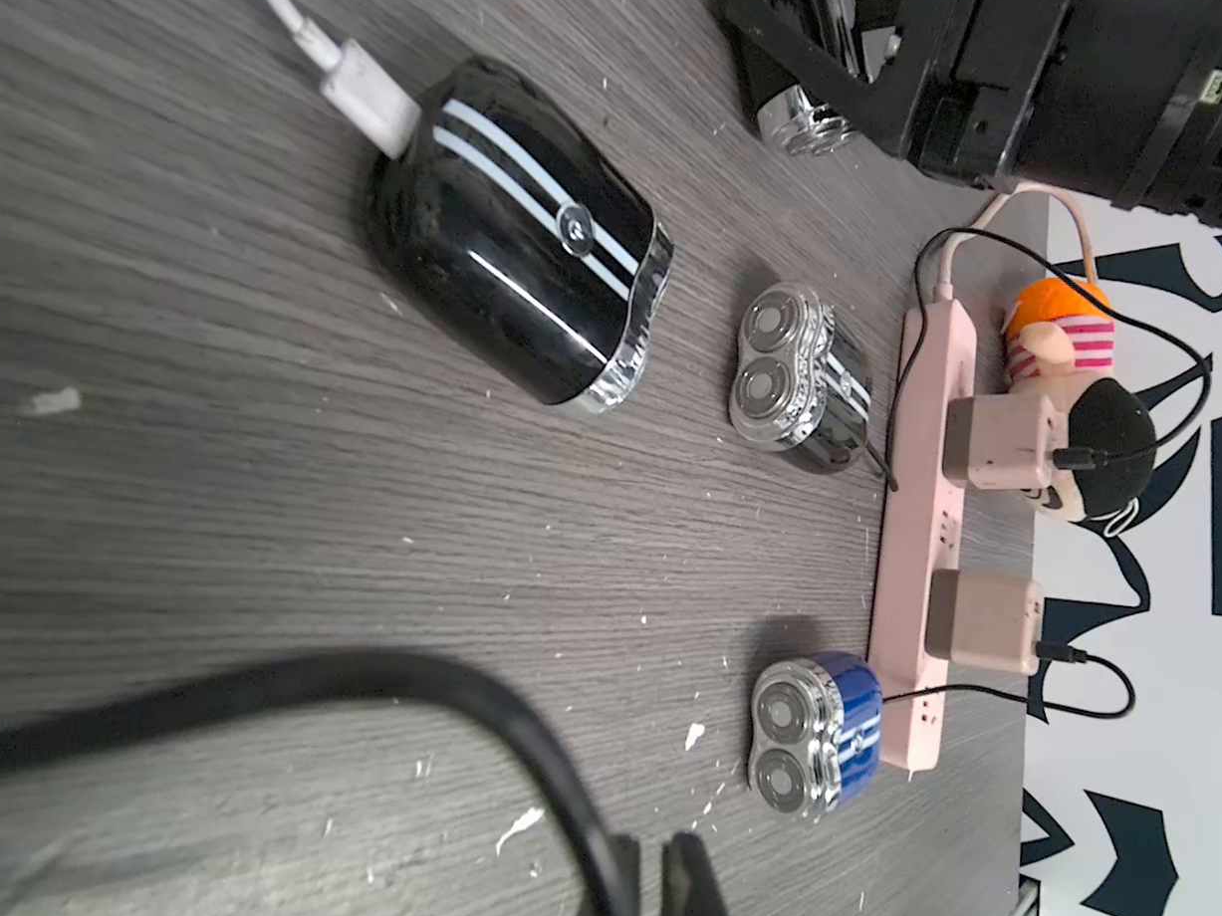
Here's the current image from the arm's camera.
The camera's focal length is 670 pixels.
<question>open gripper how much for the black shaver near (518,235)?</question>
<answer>Just about 6.4 cm.</answer>
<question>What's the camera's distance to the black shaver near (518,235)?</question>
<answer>Estimated at 13.3 cm.</answer>
